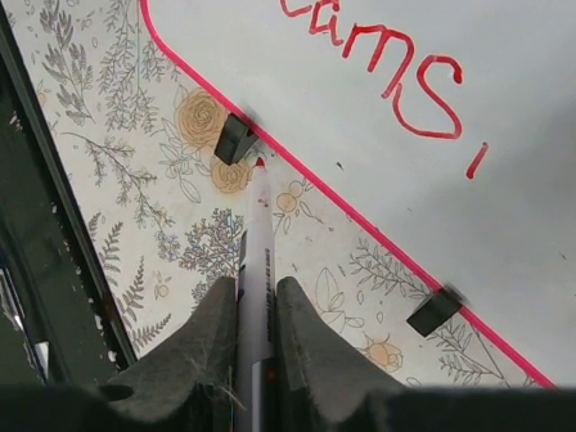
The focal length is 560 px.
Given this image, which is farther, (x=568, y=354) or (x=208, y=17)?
(x=208, y=17)

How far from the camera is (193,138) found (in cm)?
36.1

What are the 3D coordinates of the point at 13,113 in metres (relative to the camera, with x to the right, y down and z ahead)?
(-0.208, -0.077, 0.410)

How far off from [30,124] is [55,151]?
34mm

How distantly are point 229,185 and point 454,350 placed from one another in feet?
0.54

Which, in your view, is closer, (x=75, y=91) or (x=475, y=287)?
(x=475, y=287)

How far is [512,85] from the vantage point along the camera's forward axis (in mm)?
196

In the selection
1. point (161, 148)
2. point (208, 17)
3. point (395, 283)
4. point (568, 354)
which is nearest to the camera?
point (568, 354)

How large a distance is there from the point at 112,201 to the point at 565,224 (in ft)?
0.92

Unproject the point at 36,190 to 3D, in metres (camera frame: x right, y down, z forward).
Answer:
(-0.185, -0.018, 0.400)

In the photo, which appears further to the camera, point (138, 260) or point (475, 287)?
point (138, 260)

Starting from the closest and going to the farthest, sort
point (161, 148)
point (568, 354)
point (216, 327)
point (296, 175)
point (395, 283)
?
point (216, 327) → point (568, 354) → point (395, 283) → point (296, 175) → point (161, 148)

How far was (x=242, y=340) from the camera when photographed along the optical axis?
119 mm

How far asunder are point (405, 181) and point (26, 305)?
0.966ft

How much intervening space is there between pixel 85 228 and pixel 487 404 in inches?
15.46

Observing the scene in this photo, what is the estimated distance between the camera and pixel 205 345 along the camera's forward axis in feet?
0.31

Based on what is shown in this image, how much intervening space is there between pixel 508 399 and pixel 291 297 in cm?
9.1

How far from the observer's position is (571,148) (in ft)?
0.63

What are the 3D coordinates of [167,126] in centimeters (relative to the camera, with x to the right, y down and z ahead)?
(-8.1, -5.9, 36.8)

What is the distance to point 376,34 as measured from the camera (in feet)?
0.74

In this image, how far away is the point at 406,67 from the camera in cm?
22.3

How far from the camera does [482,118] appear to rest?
21.2 cm

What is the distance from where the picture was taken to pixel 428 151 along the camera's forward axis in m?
0.24
